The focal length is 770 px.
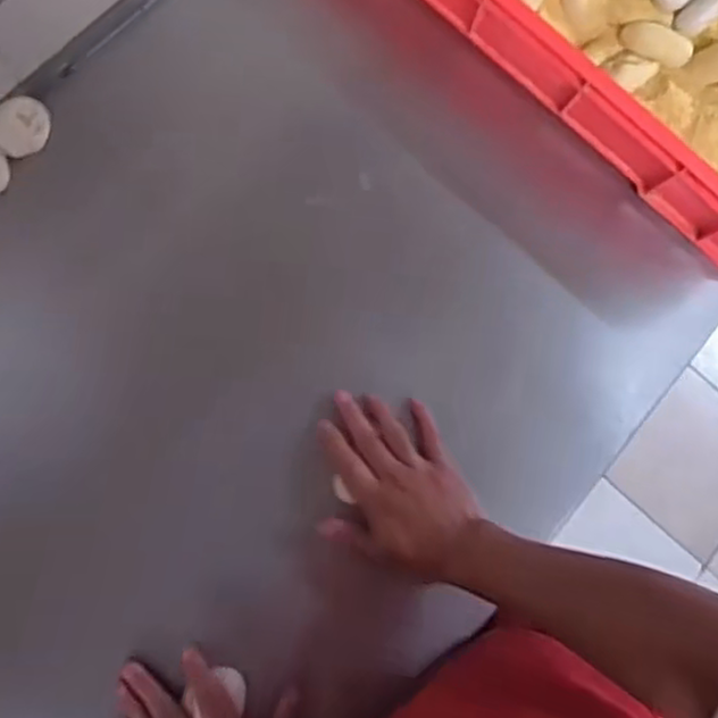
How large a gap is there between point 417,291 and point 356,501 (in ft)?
0.61

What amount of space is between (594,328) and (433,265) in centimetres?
16.6

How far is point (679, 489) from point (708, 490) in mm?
61

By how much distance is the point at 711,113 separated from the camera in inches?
26.05

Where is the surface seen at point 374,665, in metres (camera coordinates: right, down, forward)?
(0.014, 0.246, 0.669)

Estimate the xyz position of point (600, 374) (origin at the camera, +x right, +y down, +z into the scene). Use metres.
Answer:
(0.224, 0.011, 0.713)

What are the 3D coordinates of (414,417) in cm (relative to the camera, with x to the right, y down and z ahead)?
(4.9, 4.7, 67.9)

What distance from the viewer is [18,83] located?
0.65 m

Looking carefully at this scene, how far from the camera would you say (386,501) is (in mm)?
663

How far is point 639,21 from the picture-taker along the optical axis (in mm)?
665

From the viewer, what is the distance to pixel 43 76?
67.4 centimetres

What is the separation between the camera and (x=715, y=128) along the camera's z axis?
66.3cm

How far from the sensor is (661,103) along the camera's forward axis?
0.67 meters

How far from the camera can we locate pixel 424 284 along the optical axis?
0.68 metres

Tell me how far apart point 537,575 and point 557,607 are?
2.5 cm

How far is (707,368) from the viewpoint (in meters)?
1.58
